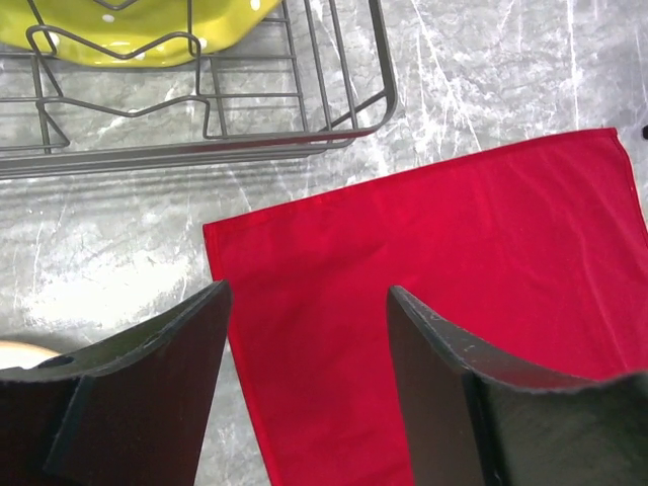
Point (250, 393) — depth? Report lengths in millimetres. 284 mm.
Point (474, 276) — depth? Report lengths in millimetres. 358 mm.
Point (291, 179) — depth? Report lengths in millimetres. 313 mm.
Point (625, 251) — depth? Report lengths in millimetres. 427 mm.
Point (164, 291) — depth? Report lengths in millimetres. 273 mm.
Point (447, 150) — depth? Report lengths in millimetres. 366 mm.
From point (291, 179), how far is point (447, 150)? Report lengths in millimetres. 154 mm.
